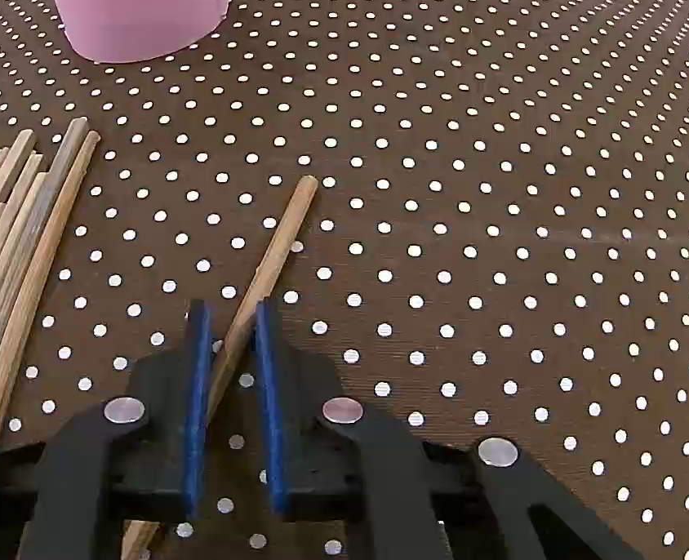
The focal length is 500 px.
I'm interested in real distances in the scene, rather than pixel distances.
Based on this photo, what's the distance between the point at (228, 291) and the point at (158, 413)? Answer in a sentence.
The Euclidean distance from the point at (228, 291) to the point at (158, 413) measures 6.0 cm.
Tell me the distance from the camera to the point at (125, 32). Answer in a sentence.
The camera is separated from the point at (125, 32) by 17.3 cm.
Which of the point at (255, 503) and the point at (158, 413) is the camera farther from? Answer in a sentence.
Between the point at (158, 413) and the point at (255, 503), the one that lies farther from the camera is the point at (255, 503).
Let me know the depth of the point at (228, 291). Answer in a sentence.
The distance between the lens and the point at (228, 291) is 13.8 cm.
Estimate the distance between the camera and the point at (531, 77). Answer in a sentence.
The camera is separated from the point at (531, 77) by 18.8 cm.
